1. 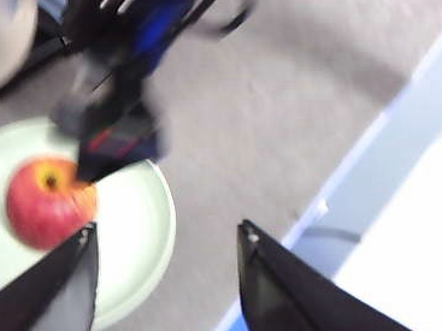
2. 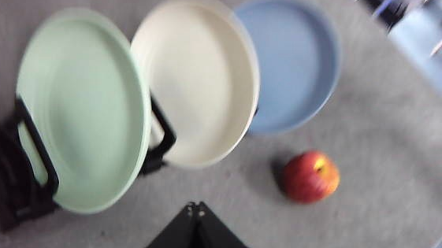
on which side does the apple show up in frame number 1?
Left
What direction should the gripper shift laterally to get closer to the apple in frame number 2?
Right
